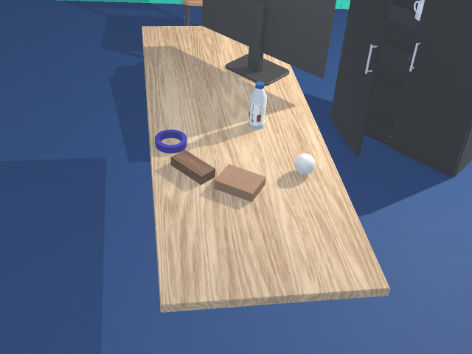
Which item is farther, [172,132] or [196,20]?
[196,20]

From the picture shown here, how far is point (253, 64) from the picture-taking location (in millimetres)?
2507

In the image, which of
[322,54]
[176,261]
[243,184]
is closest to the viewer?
[176,261]

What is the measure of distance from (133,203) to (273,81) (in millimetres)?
959

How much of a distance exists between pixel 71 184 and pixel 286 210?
1538 millimetres

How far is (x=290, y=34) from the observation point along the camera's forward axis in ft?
7.71

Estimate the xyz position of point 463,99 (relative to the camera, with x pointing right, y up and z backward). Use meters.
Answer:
(1.101, 0.373, -3.065)

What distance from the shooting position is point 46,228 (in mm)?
2818

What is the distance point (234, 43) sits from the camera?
2731 millimetres

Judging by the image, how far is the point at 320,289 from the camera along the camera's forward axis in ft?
5.34

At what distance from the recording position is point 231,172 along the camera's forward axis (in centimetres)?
194.4

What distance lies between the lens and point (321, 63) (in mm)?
2311

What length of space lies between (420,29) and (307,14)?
1.03m

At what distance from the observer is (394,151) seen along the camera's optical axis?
346.2 centimetres

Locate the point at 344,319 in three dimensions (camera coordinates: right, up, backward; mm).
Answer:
(431, -565, -2507)

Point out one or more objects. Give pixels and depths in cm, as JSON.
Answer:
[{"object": "block", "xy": [192, 167], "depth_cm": 195.6}, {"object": "bottle", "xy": [257, 107], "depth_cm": 214.7}]

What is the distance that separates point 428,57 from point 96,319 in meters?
1.97

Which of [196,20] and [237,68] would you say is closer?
[237,68]
